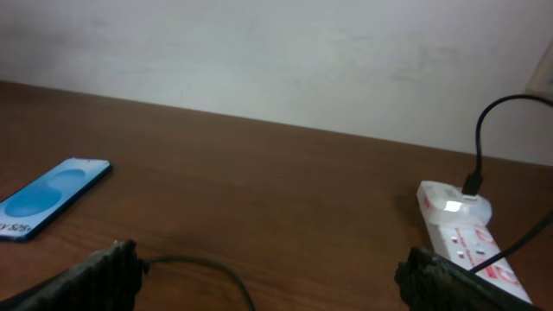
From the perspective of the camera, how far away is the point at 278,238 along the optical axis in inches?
13.18

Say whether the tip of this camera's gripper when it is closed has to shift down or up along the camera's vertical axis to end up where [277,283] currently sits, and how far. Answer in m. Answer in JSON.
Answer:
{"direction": "down", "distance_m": 0.094}

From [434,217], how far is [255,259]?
218 millimetres

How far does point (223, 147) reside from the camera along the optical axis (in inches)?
20.59

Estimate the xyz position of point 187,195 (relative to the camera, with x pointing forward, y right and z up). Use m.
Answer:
(0.391, -0.121, -0.057)

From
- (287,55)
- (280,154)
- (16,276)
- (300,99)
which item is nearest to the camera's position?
(16,276)

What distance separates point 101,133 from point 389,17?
1.892ft

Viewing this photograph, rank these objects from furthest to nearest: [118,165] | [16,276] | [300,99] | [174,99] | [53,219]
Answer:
[174,99], [300,99], [118,165], [53,219], [16,276]

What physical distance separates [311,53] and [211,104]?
25.5cm

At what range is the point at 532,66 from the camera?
0.489m

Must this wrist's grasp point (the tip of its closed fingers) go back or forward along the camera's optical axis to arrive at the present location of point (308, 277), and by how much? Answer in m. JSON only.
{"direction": "forward", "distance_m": 0.194}

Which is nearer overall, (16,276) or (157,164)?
(16,276)

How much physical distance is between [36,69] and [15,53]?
0.058 meters

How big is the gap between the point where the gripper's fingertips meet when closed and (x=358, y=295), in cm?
22.5

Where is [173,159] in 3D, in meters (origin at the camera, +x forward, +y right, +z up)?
(0.472, -0.170, -0.008)

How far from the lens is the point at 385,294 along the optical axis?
27.9 cm

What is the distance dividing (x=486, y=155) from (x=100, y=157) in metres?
0.739

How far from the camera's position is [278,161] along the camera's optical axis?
19.42 inches

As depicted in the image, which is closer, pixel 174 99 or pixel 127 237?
pixel 127 237

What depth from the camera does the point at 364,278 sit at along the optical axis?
0.292m

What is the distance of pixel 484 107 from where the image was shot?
53.7 cm

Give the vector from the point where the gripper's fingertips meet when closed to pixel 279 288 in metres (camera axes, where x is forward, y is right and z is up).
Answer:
(0.180, 0.006, -0.097)

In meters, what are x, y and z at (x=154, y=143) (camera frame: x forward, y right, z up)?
(0.513, -0.219, 0.020)

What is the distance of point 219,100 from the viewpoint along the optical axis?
64.7 cm

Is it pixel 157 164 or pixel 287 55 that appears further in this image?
pixel 287 55

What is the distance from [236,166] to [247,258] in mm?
192

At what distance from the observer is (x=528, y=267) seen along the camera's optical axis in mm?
323
